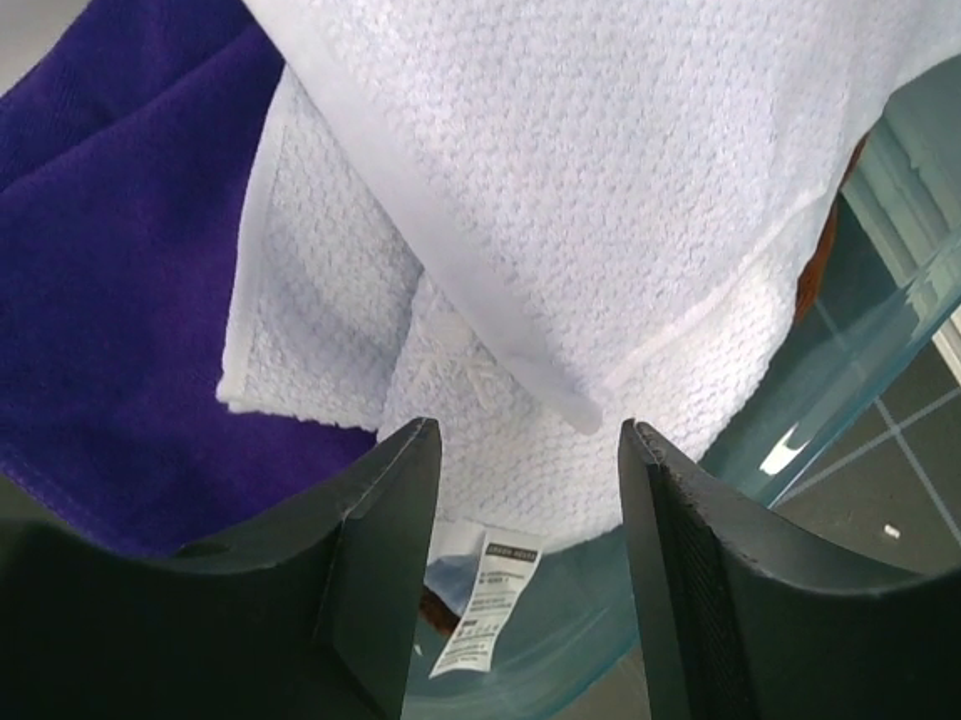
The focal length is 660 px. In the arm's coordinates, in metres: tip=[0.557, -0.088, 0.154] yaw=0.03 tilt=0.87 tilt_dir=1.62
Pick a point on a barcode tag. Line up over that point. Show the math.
Barcode tag: at (511, 556)
Where the gripper would land: (532, 422)
Error right in the image ≈ -0.007 m
Error up in the image ≈ -0.046 m
Image right, in the arm's axes = (cos(yaw), sin(yaw)) = (cos(0.03), sin(0.03)) = (1.000, 0.030)
Image up, in the arm's axes = (-sin(yaw), cos(yaw)) = (-0.030, 1.000)
Move = error right × image right + error up × image up = -0.007 × (1.000, 0.030) + (-0.046) × (-0.030, 1.000) = (-0.006, -0.046) m
Goal = tip + move = (0.557, -0.088) + (-0.006, -0.046) = (0.551, -0.134) m
Length of the move = √((-0.006)² + (-0.046)²) = 0.046 m
Lined up before moving (within 0.02 m)? 0.046 ≥ 0.02, so no
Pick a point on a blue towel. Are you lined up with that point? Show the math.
Blue towel: at (131, 129)
Where the gripper would land: (532, 422)
Error right in the image ≈ -0.119 m
Error up in the image ≈ 0.086 m
Image right, in the arm's axes = (cos(yaw), sin(yaw)) = (cos(0.03), sin(0.03)) = (1.000, 0.030)
Image up, in the arm's axes = (-sin(yaw), cos(yaw)) = (-0.030, 1.000)
Move = error right × image right + error up × image up = -0.119 × (1.000, 0.030) + 0.086 × (-0.030, 1.000) = (-0.122, 0.082) m
Goal = tip + move = (0.557, -0.088) + (-0.122, 0.082) = (0.435, -0.006) m
Length of the move = √((-0.122)² + 0.082²) = 0.147 m
Lined up (within 0.02 m)? 0.147 ≥ 0.02, so no
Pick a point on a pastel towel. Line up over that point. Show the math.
Pastel towel: at (605, 146)
Where the gripper would land: (532, 422)
Error right in the image ≈ 0.019 m
Error up in the image ≈ 0.071 m
Image right, in the arm's axes = (cos(yaw), sin(yaw)) = (cos(0.03), sin(0.03)) = (1.000, 0.030)
Image up, in the arm's axes = (-sin(yaw), cos(yaw)) = (-0.030, 1.000)
Move = error right × image right + error up × image up = 0.019 × (1.000, 0.030) + 0.071 × (-0.030, 1.000) = (0.017, 0.072) m
Goal = tip + move = (0.557, -0.088) + (0.017, 0.072) = (0.574, -0.016) m
Length of the move = √(0.017² + 0.072²) = 0.074 m
Lined up before moving (within 0.02 m)? 0.074 ≥ 0.02, so no
